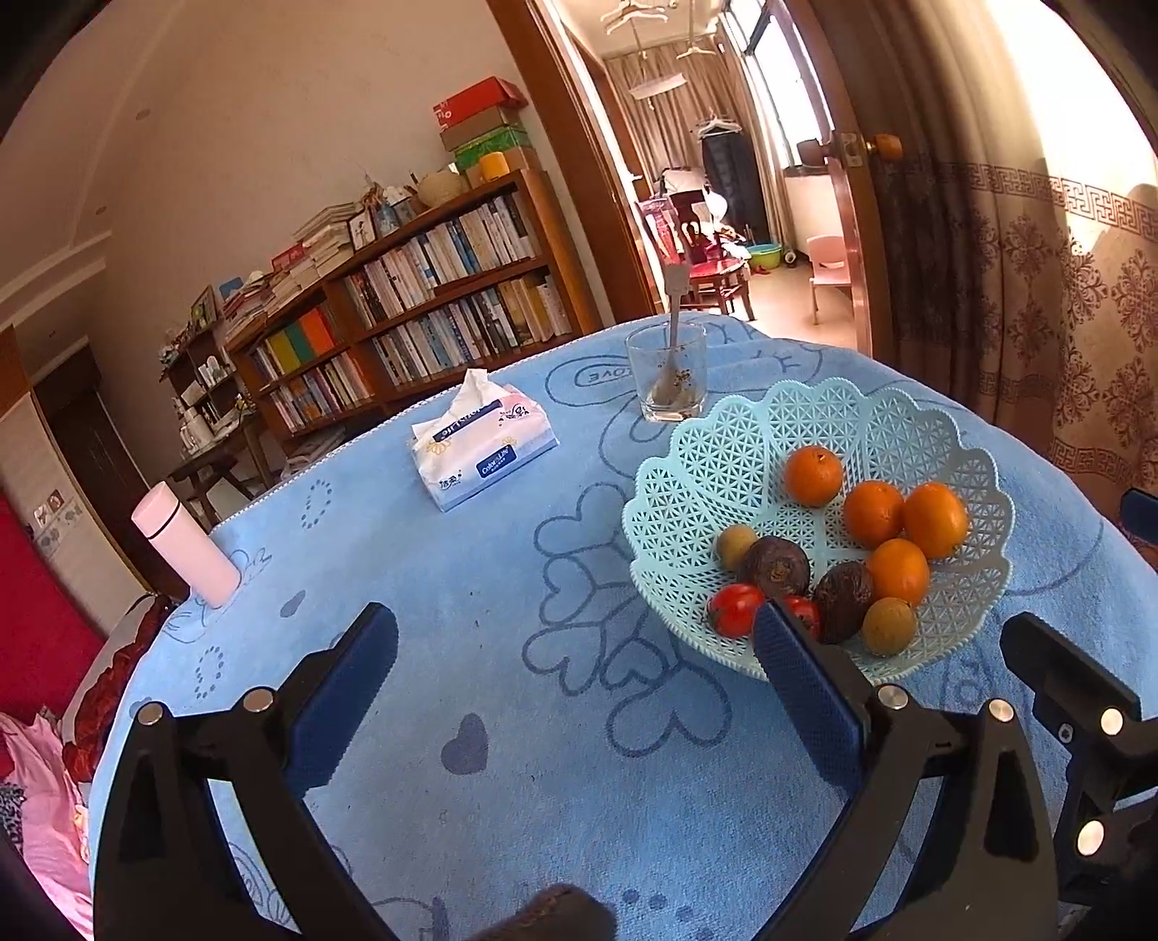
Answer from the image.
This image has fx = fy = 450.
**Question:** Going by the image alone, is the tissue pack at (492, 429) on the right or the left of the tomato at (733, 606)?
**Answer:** left

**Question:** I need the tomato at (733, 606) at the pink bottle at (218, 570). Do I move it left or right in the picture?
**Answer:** left

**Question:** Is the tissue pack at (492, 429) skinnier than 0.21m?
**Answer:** yes

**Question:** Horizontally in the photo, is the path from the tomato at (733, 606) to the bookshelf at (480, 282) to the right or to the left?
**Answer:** left

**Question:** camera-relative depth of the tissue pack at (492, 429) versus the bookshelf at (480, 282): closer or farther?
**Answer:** closer

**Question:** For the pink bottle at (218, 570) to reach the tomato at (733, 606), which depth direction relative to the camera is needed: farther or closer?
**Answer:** closer

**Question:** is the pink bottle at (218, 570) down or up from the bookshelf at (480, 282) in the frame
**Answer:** down

